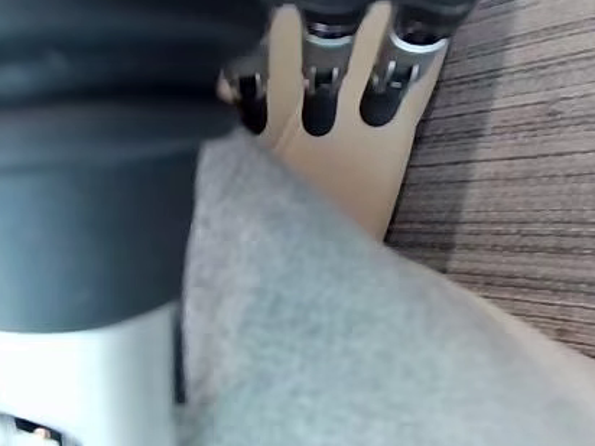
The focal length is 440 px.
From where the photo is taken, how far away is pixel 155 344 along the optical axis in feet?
0.214

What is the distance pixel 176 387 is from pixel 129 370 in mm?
12

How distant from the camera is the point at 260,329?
0.339ft

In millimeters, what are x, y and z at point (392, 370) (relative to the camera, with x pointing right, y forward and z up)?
(23, 111, -37)

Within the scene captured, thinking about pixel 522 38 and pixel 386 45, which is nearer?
pixel 386 45

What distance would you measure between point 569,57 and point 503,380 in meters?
0.417

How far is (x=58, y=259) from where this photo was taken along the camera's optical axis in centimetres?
5.7

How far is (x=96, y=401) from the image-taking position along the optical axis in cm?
6.1

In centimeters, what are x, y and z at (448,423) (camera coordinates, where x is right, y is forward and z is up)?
(3.7, 11.2, -5.0)

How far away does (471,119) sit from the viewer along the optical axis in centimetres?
46.2

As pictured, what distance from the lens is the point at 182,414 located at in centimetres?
7.8

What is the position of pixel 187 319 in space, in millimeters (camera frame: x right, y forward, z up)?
(-26, 98, -22)

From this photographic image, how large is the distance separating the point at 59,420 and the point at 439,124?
481 mm

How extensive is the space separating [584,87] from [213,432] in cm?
44.5

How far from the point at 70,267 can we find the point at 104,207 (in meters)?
0.010

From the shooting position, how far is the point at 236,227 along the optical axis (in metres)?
0.118

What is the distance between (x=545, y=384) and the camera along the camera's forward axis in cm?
12.7

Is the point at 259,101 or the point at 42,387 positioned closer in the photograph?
the point at 42,387

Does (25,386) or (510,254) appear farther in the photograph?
(510,254)

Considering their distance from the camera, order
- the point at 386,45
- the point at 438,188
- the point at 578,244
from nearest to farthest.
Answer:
the point at 386,45
the point at 578,244
the point at 438,188

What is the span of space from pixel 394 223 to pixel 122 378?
406mm

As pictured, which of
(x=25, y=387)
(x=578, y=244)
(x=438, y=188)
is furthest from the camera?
(x=438, y=188)

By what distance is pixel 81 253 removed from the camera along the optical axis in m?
0.058
